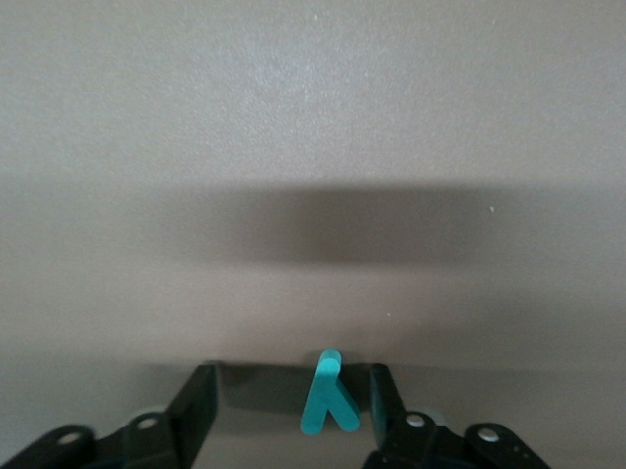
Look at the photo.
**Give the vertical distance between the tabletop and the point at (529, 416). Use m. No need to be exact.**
0.00

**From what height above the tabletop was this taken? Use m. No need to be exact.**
0.14

